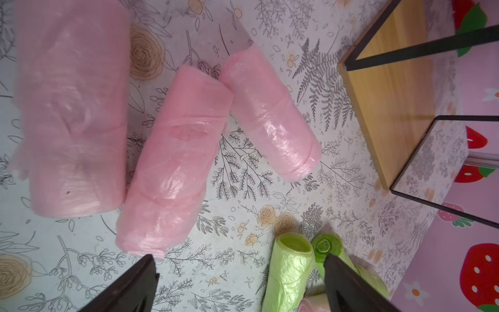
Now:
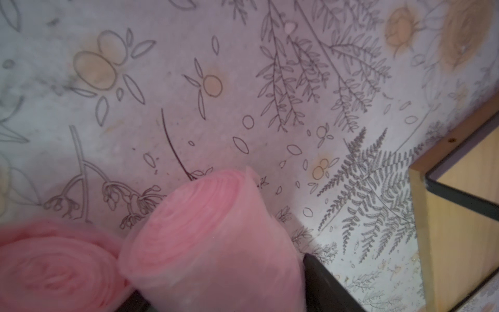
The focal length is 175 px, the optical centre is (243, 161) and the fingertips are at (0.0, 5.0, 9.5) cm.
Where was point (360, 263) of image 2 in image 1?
[326, 131]
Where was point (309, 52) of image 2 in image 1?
out of view
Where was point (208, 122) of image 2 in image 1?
[237, 31]
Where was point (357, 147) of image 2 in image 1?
[307, 49]
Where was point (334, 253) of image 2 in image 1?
[309, 120]
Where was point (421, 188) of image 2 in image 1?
[345, 73]
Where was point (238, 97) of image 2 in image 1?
[248, 19]
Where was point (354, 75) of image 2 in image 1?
[296, 8]
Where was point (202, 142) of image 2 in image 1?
[236, 41]
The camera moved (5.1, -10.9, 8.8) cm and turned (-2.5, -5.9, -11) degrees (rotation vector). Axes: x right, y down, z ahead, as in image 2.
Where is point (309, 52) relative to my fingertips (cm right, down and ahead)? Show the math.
Match in image 1: out of view, so can't triangulate
Estimated depth ≈ 8.1 cm
Right of the camera ≈ 3.0 cm
Down from the camera ≈ -4.7 cm
Offset = (right, down, depth) − fingertips = (3.0, -4.7, 8.1) − (0.0, 5.0, 9.5) = (3.0, -9.7, -1.4) cm
Between the fingers? no
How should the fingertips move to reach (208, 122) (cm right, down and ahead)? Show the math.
Match in image 1: (237, 31)
Lens distortion: small, but non-square pixels can throw off triangulation
Estimated depth ≈ 7.8 cm
Right of the camera = (x − centre x) × depth / focal length = (208 − 243) × 7.8 / 175 = -1.6 cm
Down from the camera = (y − centre y) × depth / focal length = (122 − 161) × 7.8 / 175 = -1.7 cm
Offset = (right, down, depth) − fingertips = (-1.6, -1.7, 7.8) − (0.0, 5.0, 9.5) = (-1.6, -6.7, -1.7) cm
Between the fingers? no
